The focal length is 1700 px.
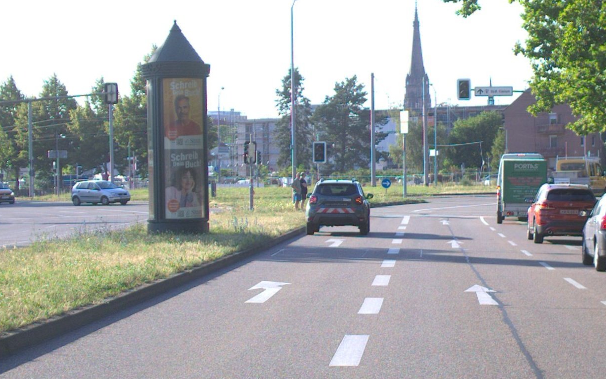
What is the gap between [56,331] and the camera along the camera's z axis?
1640 centimetres

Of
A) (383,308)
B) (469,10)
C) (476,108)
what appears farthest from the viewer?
(476,108)

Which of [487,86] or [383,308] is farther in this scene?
[487,86]

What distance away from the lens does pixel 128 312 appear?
20.0 meters

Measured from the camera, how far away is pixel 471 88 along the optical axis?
7726 centimetres

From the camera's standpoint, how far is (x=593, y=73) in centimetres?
5320

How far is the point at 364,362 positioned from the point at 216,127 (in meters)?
28.0

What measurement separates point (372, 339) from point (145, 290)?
5928 millimetres

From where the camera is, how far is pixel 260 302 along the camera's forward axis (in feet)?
72.9

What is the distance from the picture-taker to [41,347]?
1572 cm

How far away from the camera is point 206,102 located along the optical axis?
42106mm

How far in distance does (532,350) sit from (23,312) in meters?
5.11

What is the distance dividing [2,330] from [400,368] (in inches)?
140

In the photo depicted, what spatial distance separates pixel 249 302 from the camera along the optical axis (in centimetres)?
2235

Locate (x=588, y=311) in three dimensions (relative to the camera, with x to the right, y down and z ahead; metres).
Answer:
(3.53, 1.50, 20.95)

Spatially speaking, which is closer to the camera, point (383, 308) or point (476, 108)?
point (383, 308)

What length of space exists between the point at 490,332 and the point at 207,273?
9.99 m

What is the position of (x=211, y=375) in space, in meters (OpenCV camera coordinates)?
(-0.73, 1.48, 13.67)

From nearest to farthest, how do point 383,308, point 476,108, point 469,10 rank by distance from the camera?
1. point 383,308
2. point 469,10
3. point 476,108

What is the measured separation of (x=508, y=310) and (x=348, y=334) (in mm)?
4155

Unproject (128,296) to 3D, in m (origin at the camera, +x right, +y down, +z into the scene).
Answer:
(-2.13, 1.30, 20.90)

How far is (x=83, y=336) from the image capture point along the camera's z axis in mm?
17279
